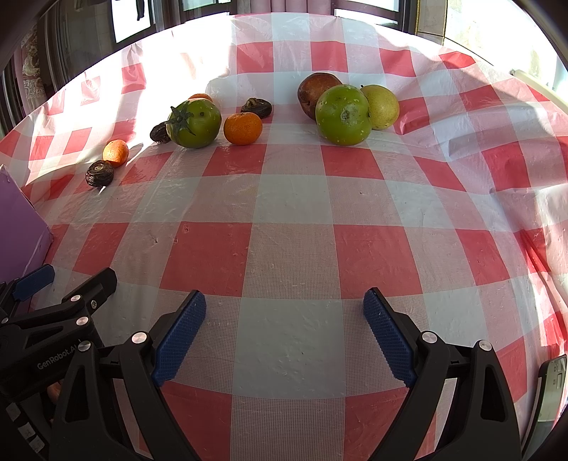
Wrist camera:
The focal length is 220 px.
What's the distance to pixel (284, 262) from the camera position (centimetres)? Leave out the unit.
13.3

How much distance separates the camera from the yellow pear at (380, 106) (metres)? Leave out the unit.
0.211

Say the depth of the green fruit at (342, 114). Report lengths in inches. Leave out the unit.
7.0

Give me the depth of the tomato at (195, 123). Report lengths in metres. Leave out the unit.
0.184

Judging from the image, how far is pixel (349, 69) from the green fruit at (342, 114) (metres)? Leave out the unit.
0.153

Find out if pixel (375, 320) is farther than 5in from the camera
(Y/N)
N

